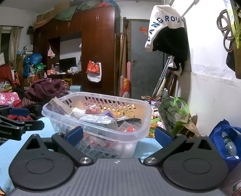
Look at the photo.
- far object the spot at 108,137 vs the spot at 106,24: the spot at 106,24
- the spot at 82,50 depth value: 2.3 metres
- the spot at 196,102 distance to camera: 0.8 metres
